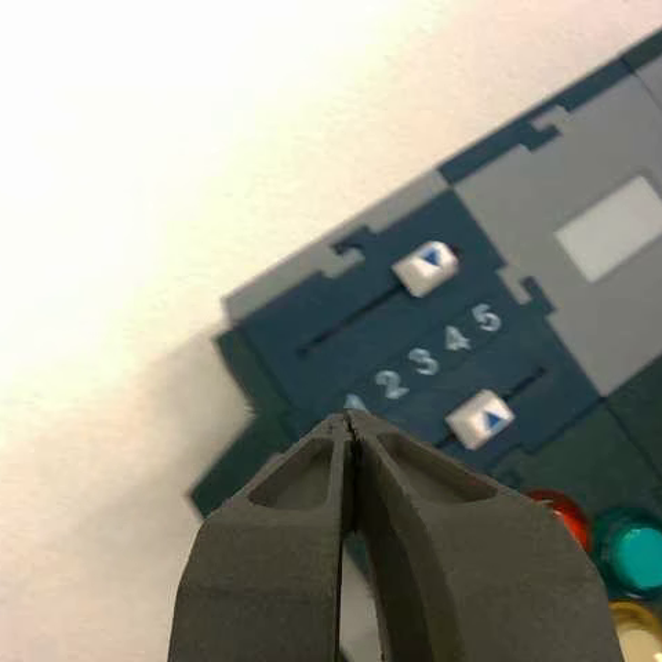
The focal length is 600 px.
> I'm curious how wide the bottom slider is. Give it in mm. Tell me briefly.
The true width of the bottom slider is 20 millimetres.
